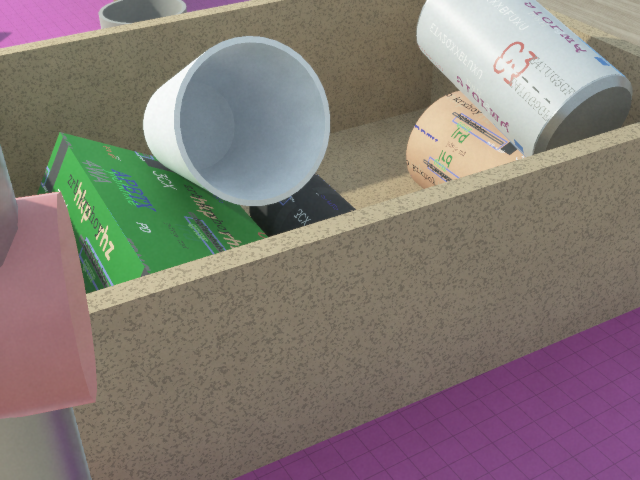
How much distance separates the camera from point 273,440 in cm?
40.1

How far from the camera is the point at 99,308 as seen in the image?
1.045 ft

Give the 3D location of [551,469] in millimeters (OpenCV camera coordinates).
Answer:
(110, 109, 401)

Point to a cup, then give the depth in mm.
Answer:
(242, 121), 505 mm

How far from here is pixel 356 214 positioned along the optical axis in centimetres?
36.9

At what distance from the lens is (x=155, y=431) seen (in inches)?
14.24

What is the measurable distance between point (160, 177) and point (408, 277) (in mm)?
170

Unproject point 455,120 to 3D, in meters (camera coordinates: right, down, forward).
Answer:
(0.088, -0.077, 0.547)

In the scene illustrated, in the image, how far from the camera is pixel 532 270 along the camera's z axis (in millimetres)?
433

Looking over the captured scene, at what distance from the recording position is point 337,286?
37.1 centimetres

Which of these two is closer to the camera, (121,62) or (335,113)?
(121,62)

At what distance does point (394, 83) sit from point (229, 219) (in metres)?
0.279

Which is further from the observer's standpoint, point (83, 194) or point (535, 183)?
point (83, 194)

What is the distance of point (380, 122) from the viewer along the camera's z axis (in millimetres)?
706

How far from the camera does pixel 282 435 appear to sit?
0.403 metres

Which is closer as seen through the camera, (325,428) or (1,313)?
(1,313)

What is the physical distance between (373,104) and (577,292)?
29.1 cm

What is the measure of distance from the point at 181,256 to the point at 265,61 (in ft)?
0.383
